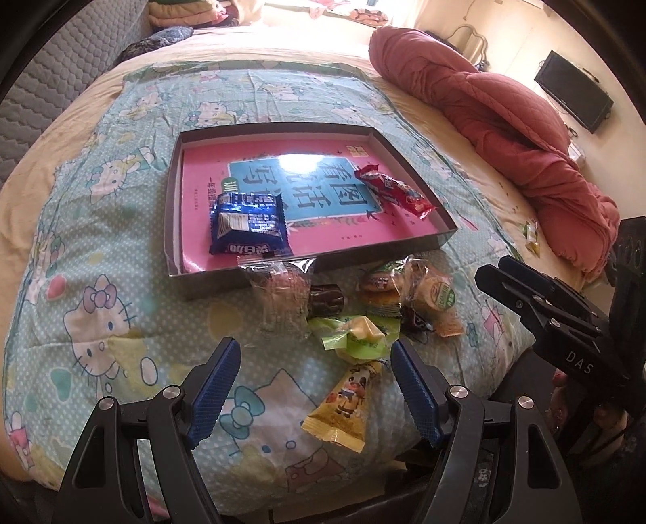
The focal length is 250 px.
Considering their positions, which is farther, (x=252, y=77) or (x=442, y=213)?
(x=252, y=77)

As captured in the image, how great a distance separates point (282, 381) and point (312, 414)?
0.039 m

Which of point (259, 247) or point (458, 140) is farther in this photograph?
point (458, 140)

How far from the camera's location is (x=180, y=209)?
22.2cm

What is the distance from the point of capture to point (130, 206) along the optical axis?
20.9 centimetres

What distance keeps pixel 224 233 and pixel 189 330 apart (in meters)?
0.083

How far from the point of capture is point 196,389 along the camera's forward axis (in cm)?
7.4

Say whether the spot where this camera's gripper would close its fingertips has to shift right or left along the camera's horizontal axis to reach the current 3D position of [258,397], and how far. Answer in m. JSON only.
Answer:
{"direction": "left", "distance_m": 0.042}

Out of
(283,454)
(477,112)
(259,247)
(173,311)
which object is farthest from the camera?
(477,112)

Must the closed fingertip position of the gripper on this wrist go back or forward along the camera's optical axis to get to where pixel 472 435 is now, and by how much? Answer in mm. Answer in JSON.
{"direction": "back", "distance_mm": 79}

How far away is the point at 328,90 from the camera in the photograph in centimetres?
47.6

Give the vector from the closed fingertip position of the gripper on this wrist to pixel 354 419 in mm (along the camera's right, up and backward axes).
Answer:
(23, -54, -5)

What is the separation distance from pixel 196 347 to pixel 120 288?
8.7cm

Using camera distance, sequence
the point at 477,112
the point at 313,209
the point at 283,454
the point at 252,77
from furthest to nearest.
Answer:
the point at 477,112
the point at 252,77
the point at 313,209
the point at 283,454

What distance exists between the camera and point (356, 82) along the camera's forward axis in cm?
56.0

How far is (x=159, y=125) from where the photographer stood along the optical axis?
0.291 meters

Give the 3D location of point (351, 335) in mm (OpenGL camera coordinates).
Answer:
(22, -39, -160)

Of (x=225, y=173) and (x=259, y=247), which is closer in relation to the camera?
(x=259, y=247)

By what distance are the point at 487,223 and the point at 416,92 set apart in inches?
23.05

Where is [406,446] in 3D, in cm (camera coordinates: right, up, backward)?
(8.1, -15.6, -17.8)

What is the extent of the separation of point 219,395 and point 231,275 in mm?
107

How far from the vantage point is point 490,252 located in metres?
0.320

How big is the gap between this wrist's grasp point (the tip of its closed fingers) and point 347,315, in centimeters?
8.8

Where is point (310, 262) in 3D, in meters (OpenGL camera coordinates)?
(-0.006, 0.011, -0.187)

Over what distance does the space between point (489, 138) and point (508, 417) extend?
2.585 feet

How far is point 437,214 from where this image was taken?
28.6 cm

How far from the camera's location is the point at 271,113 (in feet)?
1.185
